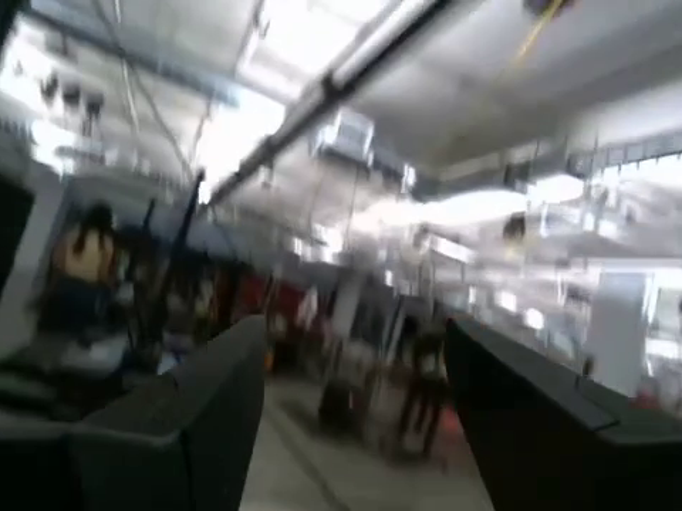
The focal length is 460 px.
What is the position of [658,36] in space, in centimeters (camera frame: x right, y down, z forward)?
(170.9, -118.5, 255.1)

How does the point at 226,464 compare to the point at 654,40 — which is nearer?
the point at 226,464

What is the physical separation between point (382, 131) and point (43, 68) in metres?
2.98

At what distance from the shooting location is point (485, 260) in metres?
4.66

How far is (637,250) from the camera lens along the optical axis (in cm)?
378.6

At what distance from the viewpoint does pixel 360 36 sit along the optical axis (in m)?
3.12

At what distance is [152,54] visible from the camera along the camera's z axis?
12.208 feet

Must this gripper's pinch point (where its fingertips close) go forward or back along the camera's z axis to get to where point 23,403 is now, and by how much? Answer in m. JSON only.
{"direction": "forward", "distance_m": 0.900}

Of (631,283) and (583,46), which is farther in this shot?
(631,283)

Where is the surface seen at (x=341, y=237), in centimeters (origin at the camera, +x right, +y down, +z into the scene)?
(0.0, -18.7, 488.5)

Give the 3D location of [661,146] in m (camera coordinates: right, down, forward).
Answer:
(2.176, -0.740, 3.218)

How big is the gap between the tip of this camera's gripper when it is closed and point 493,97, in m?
3.55

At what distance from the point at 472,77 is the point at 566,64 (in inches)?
22.62

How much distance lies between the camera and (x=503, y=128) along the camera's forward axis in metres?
3.57

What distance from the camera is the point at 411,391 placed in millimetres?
4753

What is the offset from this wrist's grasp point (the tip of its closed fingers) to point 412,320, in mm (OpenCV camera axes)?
(734, 655, 4714)

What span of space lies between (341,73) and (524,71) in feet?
4.10

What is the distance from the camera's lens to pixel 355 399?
475.7 cm

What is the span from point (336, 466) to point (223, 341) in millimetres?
3905

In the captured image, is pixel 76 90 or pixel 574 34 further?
pixel 76 90

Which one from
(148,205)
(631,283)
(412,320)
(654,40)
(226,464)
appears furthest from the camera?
(412,320)

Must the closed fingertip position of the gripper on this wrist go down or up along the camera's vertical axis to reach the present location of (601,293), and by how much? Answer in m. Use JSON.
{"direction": "down", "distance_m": 0.298}

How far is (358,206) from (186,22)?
93.57 inches

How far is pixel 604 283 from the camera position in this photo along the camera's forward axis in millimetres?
3951

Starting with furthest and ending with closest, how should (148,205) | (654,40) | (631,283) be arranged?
(148,205) > (631,283) > (654,40)

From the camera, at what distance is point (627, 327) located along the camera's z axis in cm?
372.5

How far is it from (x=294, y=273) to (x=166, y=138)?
1.84 meters
